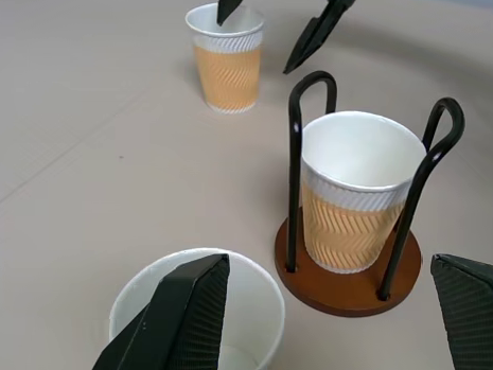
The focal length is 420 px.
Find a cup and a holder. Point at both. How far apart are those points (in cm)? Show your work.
Cup: pixel (228, 48), depth ≈ 36.7 cm
Holder: pixel (369, 292), depth ≈ 27.9 cm
Gap in the image plane ≈ 23.0 cm
Depth gap = 36.7 - 27.9 = 8.8 cm
Distance = √(gap in the image plane² + depth gap²) = √(23.0² + 8.8²) = 24.6 cm
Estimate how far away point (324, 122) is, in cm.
25.4
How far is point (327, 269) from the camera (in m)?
0.29
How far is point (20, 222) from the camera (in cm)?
32.3
